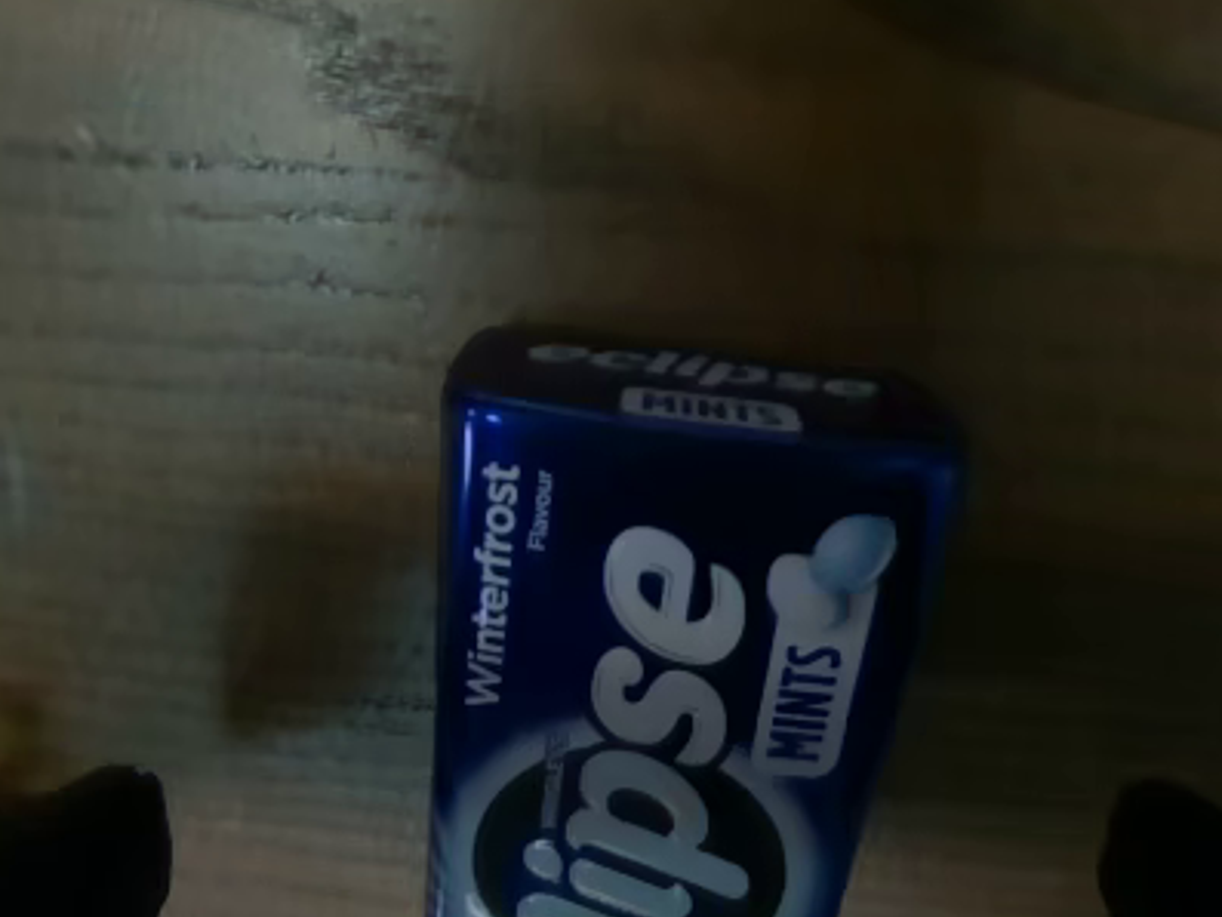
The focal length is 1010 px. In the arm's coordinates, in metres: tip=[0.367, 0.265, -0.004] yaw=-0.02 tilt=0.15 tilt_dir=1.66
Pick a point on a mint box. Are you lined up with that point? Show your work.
Mint box: pixel (681, 709)
Where the gripper would land: (646, 777)
Offset right in the picture ≈ 0.003 m
Offset up in the picture ≈ 0.017 m
Picture right, in the arm's axes = (cos(yaw), sin(yaw)) = (cos(-0.02), sin(-0.02)) = (1.000, -0.020)
Picture up, in the arm's axes = (-sin(yaw), cos(yaw)) = (0.020, 1.000)
Move = offset right * picture right + offset up * picture up = 0.003 * (1.000, -0.020) + 0.017 * (0.020, 1.000) = (0.003, 0.017) m
Goal = tip + move = (0.367, 0.265) + (0.003, 0.017) = (0.370, 0.282) m
Distance to move = sqrt(0.003^2 + 0.017^2) = 0.017 m
Lined up (within 0.02 m)? 0.017 < 0.02, so yes
